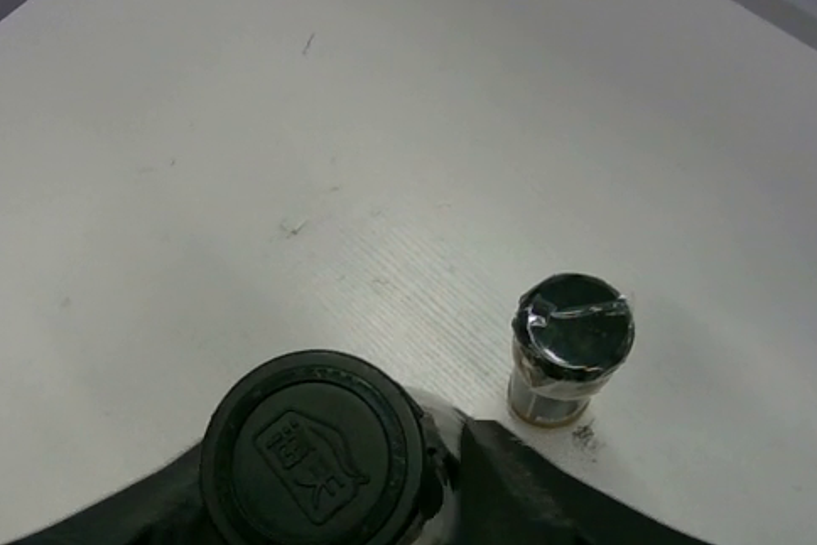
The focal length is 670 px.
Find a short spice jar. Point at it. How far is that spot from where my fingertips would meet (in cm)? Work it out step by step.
Where the fingertips would meet: at (360, 433), depth ≈ 14.9 cm
Short spice jar: at (573, 350), depth ≈ 23.1 cm
Forward = object depth − fingertip depth = 23.1 − 14.9 = 8.2 cm
Right of the fingertips ≈ 7.4 cm
Down from the fingertips ≈ -1.7 cm
Distance = √(forward² + right² + down²) = √(8.2² + 7.4² + (-1.7)²) = 11.2 cm
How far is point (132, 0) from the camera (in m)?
0.453
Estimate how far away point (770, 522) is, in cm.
29.7
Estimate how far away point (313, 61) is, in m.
0.415
